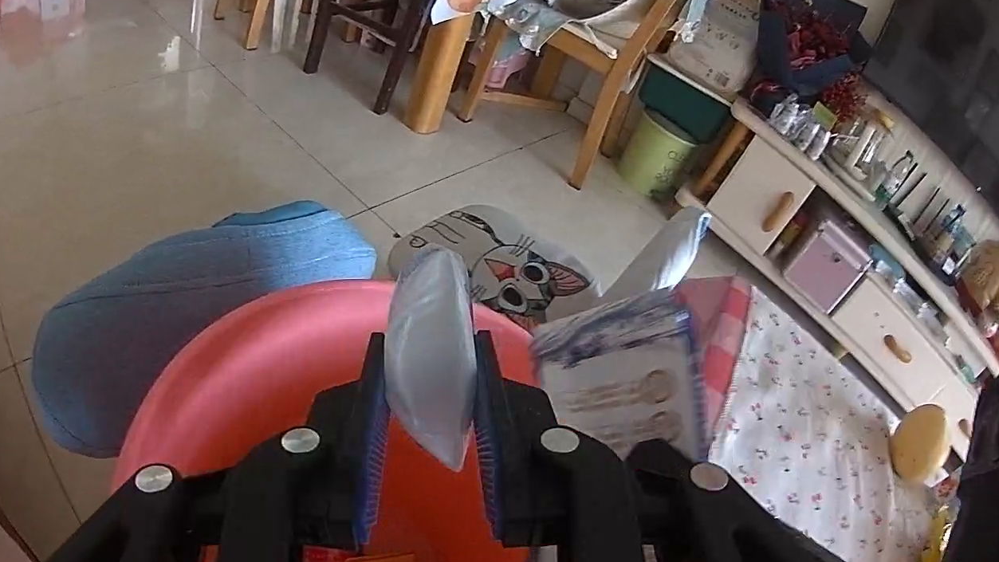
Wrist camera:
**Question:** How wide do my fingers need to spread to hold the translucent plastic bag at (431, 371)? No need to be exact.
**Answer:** The translucent plastic bag at (431, 371): about 0.02m.

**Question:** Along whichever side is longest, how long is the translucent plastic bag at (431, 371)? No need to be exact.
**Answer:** About 0.05m, I think.

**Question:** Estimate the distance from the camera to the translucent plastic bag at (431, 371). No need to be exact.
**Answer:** Around 0.10m.

